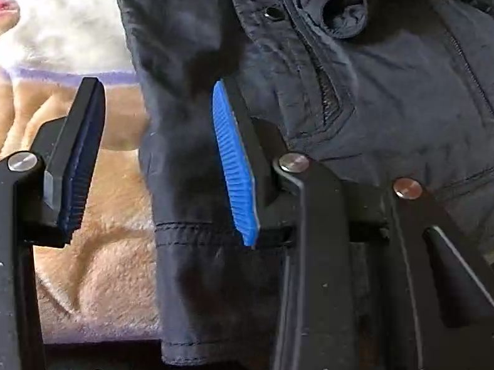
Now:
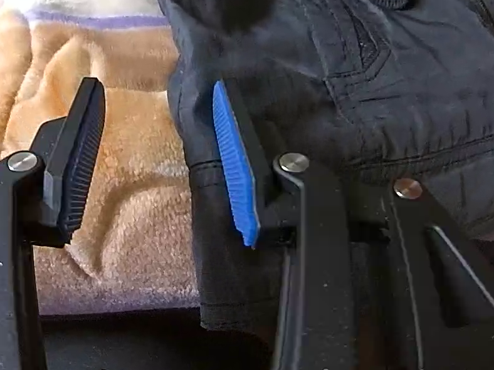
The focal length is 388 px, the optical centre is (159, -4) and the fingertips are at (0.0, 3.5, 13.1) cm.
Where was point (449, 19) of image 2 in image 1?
[419, 66]
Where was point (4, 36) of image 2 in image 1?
out of view
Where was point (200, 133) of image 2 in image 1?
[166, 193]
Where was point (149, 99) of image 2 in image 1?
[120, 159]
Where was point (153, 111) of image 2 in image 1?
[124, 171]
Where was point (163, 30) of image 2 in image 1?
[137, 89]
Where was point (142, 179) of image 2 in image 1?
[113, 232]
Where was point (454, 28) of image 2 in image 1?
[424, 75]
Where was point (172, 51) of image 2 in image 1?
[143, 111]
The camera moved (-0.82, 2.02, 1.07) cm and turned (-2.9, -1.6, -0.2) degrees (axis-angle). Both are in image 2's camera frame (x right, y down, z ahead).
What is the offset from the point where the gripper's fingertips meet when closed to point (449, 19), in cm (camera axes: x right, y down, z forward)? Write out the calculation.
In image 1: (419, 66)
Lens distortion: too large to triangulate
Depth by eye ≈ 17.8 cm
Right of the camera ≈ 16.8 cm
Down from the camera ≈ 1.3 cm
Offset = (right, down, depth) - fingertips = (16.8, 1.3, 17.8) - (0.0, 3.5, 13.1) = (16.8, -2.2, 4.7) cm
Between the fingers? no
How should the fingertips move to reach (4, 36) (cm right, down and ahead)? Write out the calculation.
In image 1: out of view, so can't triangulate
Depth by eye ≈ 17.2 cm
Right of the camera ≈ -7.3 cm
Down from the camera ≈ 1.9 cm
Offset = (right, down, depth) - fingertips = (-7.3, 1.9, 17.2) - (0.0, 3.5, 13.1) = (-7.3, -1.6, 4.1) cm
Between the fingers? no
